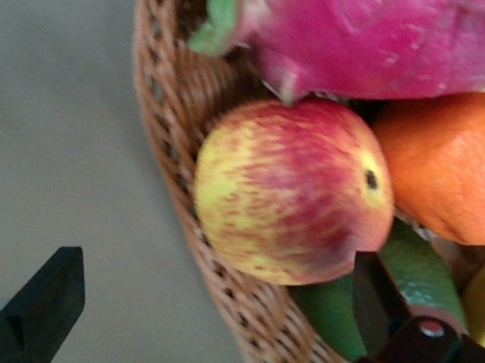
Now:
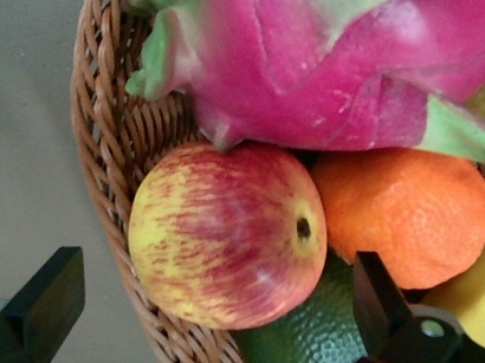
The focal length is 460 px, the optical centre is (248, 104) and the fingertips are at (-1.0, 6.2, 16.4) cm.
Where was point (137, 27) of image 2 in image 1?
out of view
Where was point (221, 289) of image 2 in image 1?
[294, 238]
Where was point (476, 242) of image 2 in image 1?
out of view
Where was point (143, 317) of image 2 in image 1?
[209, 278]
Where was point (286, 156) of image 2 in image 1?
[349, 111]
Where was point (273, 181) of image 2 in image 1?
[340, 132]
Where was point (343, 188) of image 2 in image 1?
[407, 142]
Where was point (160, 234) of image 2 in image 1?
[230, 187]
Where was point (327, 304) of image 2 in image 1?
[392, 262]
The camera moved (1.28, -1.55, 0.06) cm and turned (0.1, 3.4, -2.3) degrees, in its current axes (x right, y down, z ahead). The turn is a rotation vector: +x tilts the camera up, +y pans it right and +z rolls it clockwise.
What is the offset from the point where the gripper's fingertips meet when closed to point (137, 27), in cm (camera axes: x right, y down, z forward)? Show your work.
Same point in image 1: out of view, so can't triangulate
Depth by eye ≈ 16.6 cm
Right of the camera = (x - centre x) * depth / focal length = (137 - 248) * 16.6 / 460 = -4.0 cm
Down from the camera = (y - centre y) * depth / focal length = (27 - 104) * 16.6 / 460 = -2.8 cm
Offset = (right, down, depth) - fingertips = (-4.0, -2.8, 16.6) - (-1.0, 6.2, 16.4) = (-3.0, -9.0, 0.2) cm
Would closing now pinch that exact spot? no
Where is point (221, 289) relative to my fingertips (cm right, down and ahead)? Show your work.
Same point in image 1: (294, 238)
Lens distortion: small
Without the rotation = (294, 238) rotated by (-0.1, -3.4, 2.3) degrees = (261, 240)
Parallax in y = 240 - 289 = -49 px
Pixels from centre = 240 - 104 = 136 px
Depth = (focal length * move down - pixels from centre * move ahead) / parallax = (460 * (-1.55) - 136 * 0.06) / (-49) = (-713 - 8.16) / (-49) = -721.16 / (-49) = 14.7 cm
Right of the camera = (x - centre x) * depth / focal length = (221 - 248) * 14.7 / 460 = -0.9 cm
Down from the camera = (y - centre y) * depth / focal length = (289 - 104) * 14.7 / 460 = 5.9 cm
Offset = (right, down, depth) - fingertips = (-0.9, 5.9, 14.7) - (-1.0, 6.2, 16.4) = (0.1, -0.3, -1.7) cm
Would closing now pinch that exact spot? yes
